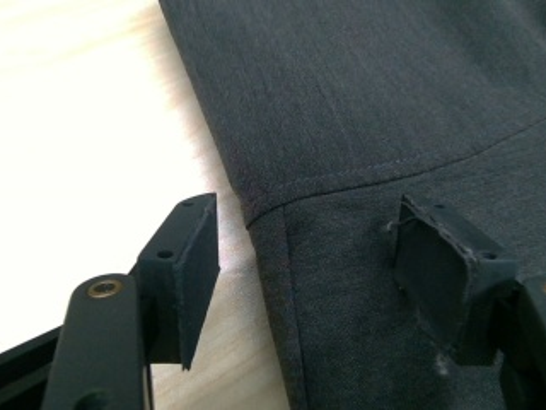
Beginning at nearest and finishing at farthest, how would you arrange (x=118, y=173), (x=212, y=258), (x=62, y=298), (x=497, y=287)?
(x=497, y=287), (x=212, y=258), (x=62, y=298), (x=118, y=173)

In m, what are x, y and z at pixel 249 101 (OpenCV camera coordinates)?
(-0.009, -0.038, 0.138)

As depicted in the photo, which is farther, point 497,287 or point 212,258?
point 212,258

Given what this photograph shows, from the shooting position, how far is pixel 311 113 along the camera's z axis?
0.137 meters

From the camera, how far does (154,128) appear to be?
0.464 ft

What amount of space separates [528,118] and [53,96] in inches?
7.64

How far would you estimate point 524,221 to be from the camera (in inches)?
4.80

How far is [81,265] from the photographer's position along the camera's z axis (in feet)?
0.378

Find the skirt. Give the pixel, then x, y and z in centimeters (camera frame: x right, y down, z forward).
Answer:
(429, 110), at (6.3, -3.8, 14.9)

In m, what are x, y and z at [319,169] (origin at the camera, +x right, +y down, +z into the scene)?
(0.016, -0.012, 0.123)

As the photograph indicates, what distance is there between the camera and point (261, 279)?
101mm

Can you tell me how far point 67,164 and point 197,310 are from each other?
8.5cm

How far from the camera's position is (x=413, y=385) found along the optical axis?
88mm

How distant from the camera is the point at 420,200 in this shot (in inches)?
3.78

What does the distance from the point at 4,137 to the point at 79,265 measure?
0.195 feet

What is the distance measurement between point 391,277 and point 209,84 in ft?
0.313

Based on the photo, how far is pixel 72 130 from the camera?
13.8 centimetres

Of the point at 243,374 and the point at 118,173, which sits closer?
the point at 243,374
